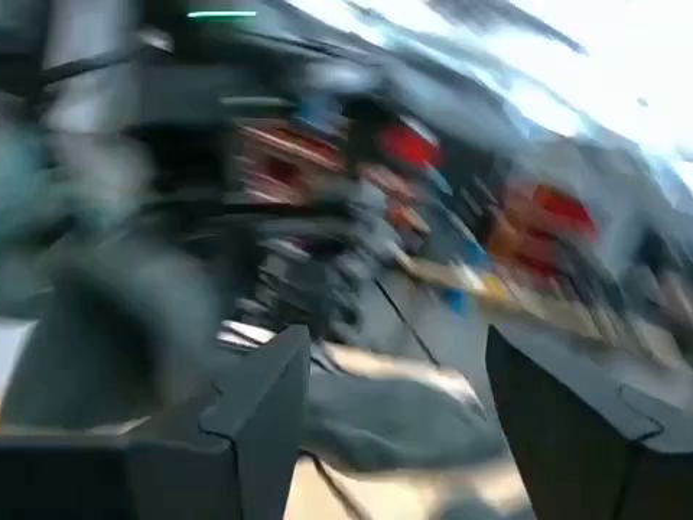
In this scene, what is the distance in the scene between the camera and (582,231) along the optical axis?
3.587 m

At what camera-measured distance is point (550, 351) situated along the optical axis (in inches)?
3.37

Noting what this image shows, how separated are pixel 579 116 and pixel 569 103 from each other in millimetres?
134

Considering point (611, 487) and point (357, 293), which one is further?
point (357, 293)

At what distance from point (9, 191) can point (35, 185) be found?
0.029 metres

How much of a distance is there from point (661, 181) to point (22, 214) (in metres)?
4.107

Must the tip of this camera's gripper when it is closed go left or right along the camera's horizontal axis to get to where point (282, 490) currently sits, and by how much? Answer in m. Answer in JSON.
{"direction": "left", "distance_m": 0.023}

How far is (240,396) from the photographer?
0.228 feet

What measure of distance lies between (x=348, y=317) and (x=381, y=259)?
13.53 inches

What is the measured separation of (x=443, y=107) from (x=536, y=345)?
4200 millimetres

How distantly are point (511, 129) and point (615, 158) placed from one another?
2.687 feet

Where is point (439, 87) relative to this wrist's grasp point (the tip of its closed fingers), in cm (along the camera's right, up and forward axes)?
(79.0, 150.0, 389.5)

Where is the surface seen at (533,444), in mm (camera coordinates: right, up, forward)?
(34, -33, 83)

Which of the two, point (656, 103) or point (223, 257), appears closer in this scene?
point (223, 257)

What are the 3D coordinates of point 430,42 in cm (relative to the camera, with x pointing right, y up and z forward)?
(72.7, 186.6, 400.1)

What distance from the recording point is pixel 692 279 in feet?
10.788

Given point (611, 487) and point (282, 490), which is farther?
point (282, 490)

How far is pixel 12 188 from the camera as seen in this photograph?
0.433 meters

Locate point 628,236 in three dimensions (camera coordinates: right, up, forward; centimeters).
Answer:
(212.6, 17.9, 347.8)

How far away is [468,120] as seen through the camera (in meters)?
3.934

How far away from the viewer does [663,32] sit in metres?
3.509

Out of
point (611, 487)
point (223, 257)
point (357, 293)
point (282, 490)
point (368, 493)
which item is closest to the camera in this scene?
point (611, 487)

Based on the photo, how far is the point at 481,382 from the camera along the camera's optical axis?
3.211 metres

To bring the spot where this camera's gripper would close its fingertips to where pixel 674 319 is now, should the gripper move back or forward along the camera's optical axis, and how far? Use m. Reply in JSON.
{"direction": "forward", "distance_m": 3.189}

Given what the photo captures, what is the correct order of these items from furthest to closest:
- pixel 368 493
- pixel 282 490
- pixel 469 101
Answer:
pixel 469 101 → pixel 368 493 → pixel 282 490

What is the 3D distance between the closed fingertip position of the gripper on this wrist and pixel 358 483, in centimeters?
46.5

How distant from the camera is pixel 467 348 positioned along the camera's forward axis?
12.243 feet
